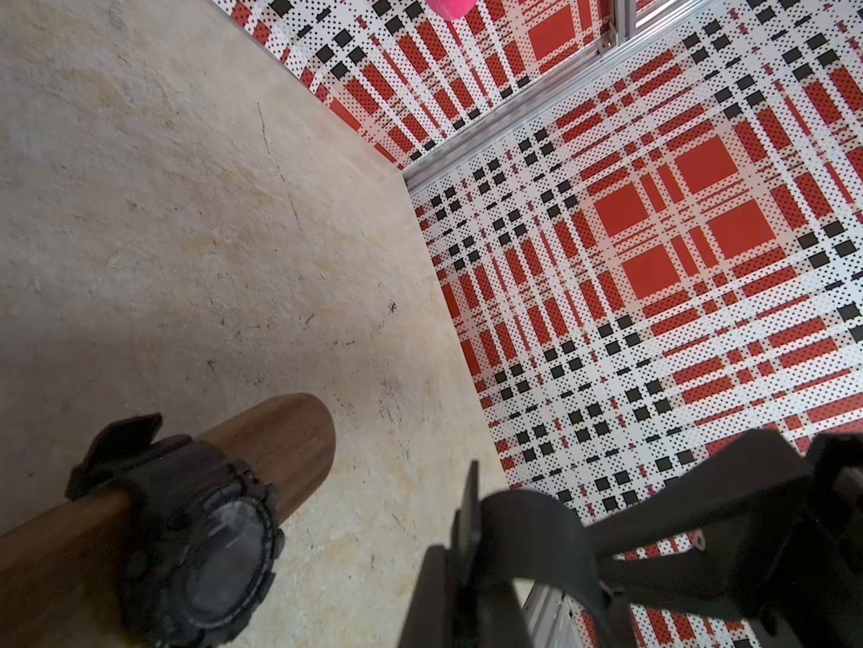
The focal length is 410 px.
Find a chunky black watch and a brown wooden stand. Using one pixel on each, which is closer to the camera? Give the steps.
Chunky black watch: at (203, 546), depth ≈ 12.8 cm
Brown wooden stand: at (3, 628), depth ≈ 9.6 cm
Comparison: 9.6 < 12.8
Closer to the camera: brown wooden stand
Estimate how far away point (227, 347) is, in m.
0.291
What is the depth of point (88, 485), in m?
0.136
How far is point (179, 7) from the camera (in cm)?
38.7
